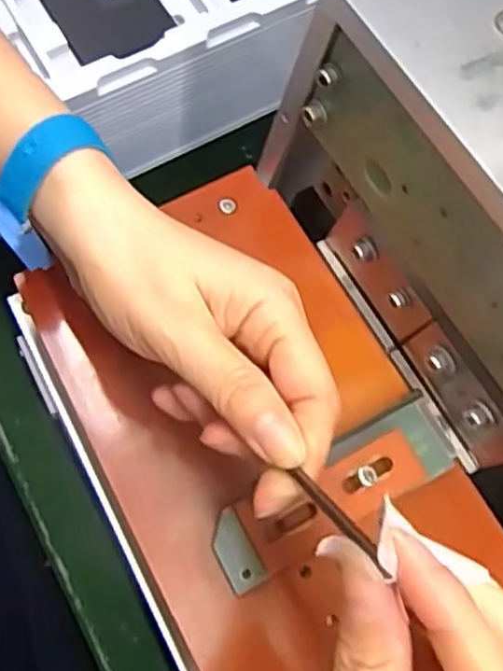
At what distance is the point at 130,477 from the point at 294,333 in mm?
144

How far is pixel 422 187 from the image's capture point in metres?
0.265

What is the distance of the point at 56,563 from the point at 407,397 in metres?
0.210

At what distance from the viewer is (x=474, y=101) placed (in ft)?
0.762

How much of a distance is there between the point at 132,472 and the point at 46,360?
78 mm

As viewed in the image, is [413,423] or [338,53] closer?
[338,53]

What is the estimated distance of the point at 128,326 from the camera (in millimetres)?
240

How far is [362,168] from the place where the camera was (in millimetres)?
288

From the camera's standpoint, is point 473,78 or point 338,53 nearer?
point 473,78

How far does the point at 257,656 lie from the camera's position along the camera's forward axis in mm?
321

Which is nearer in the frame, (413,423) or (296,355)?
(296,355)

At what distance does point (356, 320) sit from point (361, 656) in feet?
0.581

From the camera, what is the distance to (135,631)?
0.411 metres

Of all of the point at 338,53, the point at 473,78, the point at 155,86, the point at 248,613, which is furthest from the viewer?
the point at 155,86

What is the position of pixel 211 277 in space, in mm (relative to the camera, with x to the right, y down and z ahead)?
(-14, -20, 239)

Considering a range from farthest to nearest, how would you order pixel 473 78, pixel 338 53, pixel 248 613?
1. pixel 248 613
2. pixel 338 53
3. pixel 473 78

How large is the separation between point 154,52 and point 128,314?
0.200 metres

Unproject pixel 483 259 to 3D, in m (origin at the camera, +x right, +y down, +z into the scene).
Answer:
(0.079, -0.028, 0.260)

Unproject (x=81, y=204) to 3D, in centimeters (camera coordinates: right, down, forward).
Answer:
(-6.1, -4.7, 24.5)

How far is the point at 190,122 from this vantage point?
449 mm

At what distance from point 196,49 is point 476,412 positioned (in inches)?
9.28

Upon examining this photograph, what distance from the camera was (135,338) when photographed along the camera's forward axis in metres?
0.242

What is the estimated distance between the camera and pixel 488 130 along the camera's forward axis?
0.754 feet
